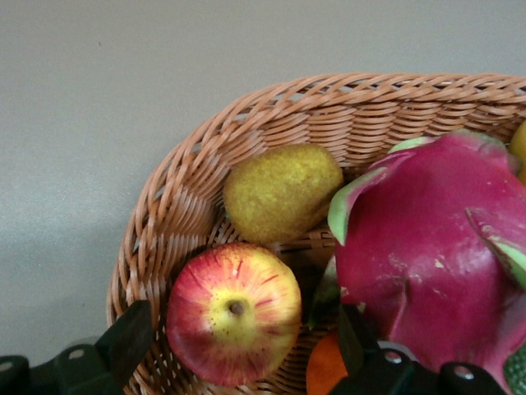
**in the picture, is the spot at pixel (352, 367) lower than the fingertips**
Yes.

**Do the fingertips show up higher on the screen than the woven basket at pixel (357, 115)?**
No.

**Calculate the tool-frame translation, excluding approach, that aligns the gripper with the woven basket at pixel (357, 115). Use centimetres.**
6.2 cm right and 10.9 cm up, roughly.

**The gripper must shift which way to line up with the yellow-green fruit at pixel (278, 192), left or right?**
From what I can see, right.

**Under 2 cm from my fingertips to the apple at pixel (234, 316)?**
Yes

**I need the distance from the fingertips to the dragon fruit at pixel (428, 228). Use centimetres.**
About 9.9 cm straight-line.

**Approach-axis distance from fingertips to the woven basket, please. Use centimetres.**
About 2.7 cm.

